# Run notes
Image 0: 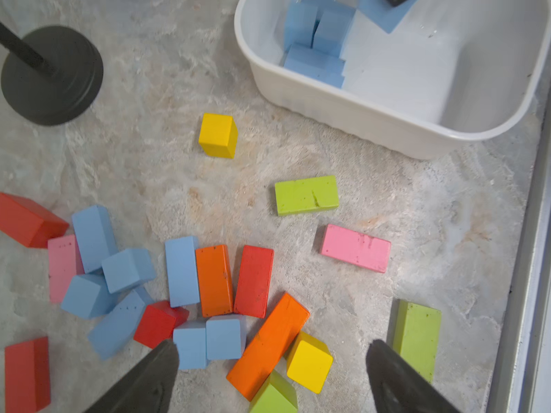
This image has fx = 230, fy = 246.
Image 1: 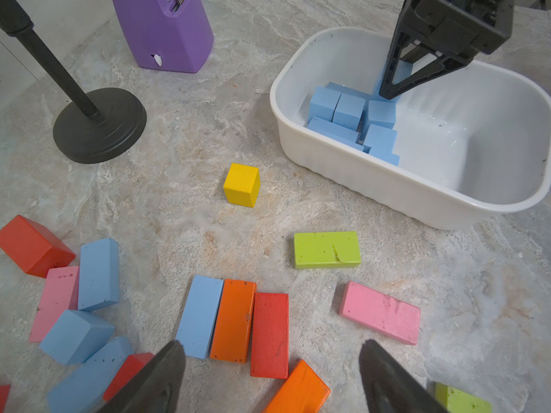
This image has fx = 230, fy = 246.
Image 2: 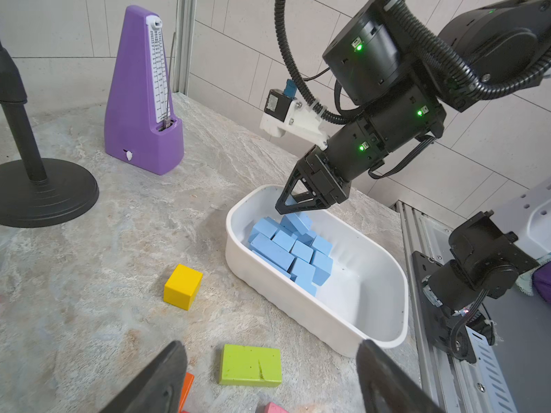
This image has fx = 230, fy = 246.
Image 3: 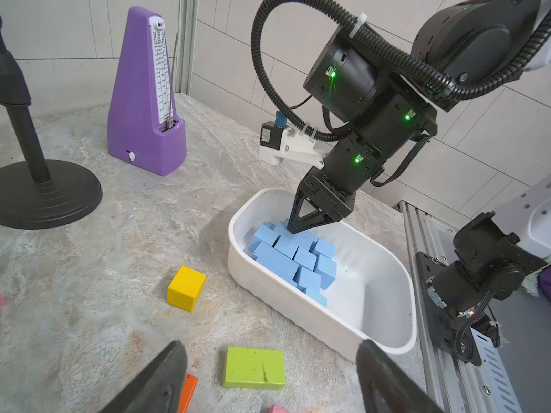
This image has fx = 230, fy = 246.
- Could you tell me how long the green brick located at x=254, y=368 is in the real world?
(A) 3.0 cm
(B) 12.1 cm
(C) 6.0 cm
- C
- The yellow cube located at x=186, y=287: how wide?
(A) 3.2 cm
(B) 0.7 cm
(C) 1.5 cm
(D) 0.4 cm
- A
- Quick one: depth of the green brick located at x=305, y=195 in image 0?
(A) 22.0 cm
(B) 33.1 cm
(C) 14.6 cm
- A
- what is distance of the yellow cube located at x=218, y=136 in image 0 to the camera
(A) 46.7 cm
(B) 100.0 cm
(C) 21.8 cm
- C
